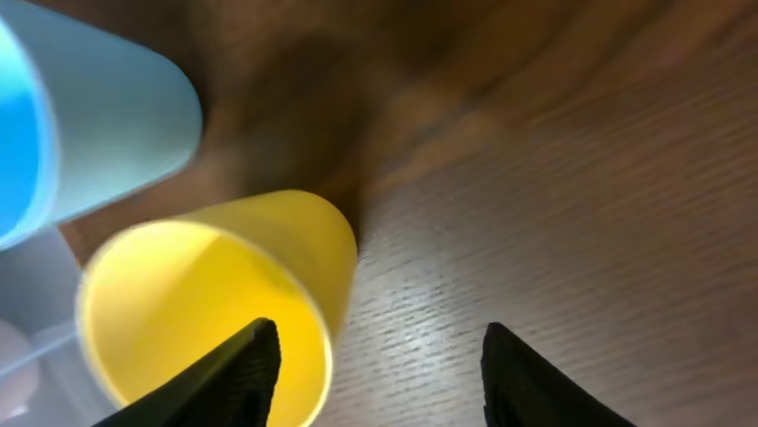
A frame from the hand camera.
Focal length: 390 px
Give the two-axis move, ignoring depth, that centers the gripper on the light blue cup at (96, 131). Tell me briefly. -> Jog 8.1 cm to the left and 4.7 cm up.
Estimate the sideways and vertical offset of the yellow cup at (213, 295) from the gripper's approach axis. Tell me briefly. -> It's 6.4 cm to the left and 2.2 cm down.
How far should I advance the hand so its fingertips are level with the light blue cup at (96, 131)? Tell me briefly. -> Around 3.7 cm forward.
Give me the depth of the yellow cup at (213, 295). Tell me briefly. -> That's 15.1 cm.
